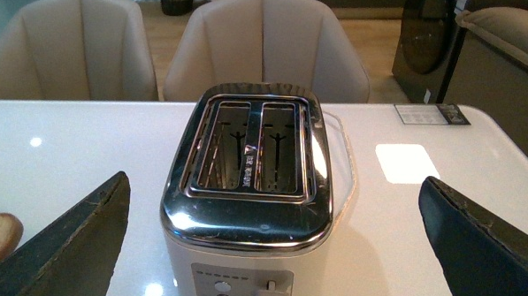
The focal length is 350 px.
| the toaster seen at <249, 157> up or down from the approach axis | down |
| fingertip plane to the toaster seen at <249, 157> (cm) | 19.8 |
